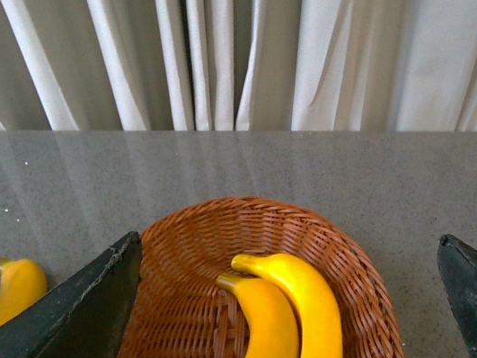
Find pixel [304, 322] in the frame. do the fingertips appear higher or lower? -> Higher
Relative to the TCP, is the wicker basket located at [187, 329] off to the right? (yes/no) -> No
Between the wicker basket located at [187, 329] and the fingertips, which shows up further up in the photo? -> The fingertips
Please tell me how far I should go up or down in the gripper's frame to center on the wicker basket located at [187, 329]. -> 0.215 m down
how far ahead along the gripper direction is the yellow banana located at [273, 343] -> ~0.084 m
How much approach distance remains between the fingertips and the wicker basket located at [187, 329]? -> ~0.123 m
